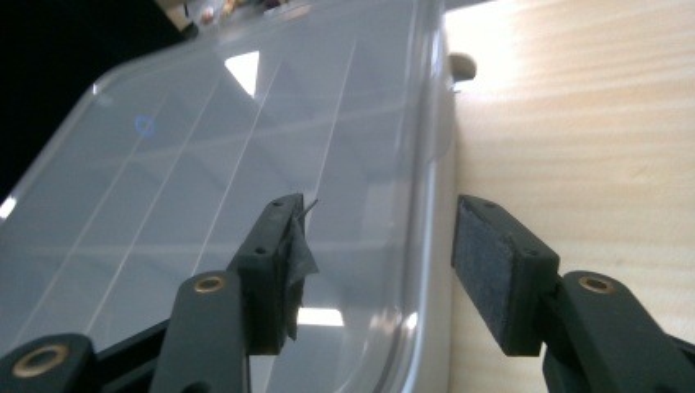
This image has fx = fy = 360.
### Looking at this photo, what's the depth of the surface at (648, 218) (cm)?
approx. 17.0 cm

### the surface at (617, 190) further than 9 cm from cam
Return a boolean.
true

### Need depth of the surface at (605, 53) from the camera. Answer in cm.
approx. 22.9 cm

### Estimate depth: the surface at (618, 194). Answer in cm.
approx. 18.1 cm

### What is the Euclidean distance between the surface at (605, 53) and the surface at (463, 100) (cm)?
approx. 9.2 cm

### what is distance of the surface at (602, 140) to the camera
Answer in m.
approx. 0.199 m

